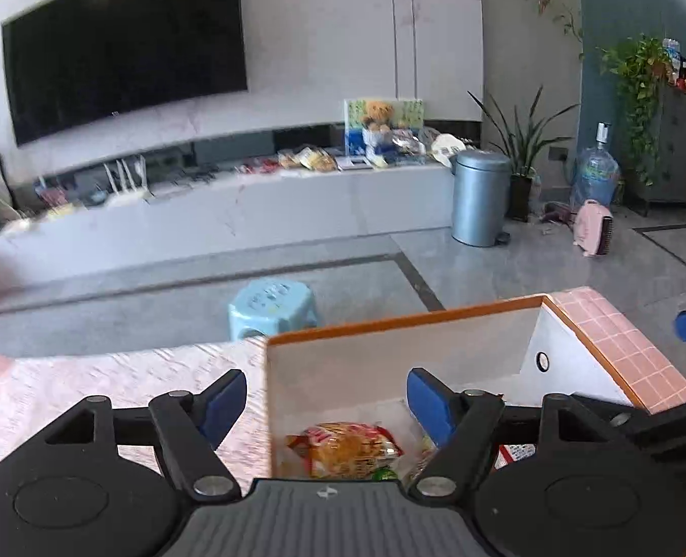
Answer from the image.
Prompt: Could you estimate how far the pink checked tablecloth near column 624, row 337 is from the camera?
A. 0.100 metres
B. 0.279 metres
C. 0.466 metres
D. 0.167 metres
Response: C

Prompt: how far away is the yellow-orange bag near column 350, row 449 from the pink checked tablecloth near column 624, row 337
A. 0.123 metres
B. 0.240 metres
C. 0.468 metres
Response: C

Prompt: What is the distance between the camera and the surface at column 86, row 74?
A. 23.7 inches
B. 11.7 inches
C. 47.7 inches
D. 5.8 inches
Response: C

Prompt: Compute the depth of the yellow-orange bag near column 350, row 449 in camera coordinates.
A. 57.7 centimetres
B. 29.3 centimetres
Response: B

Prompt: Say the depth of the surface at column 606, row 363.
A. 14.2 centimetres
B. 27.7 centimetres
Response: B

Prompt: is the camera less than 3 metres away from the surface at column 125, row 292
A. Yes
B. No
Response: A

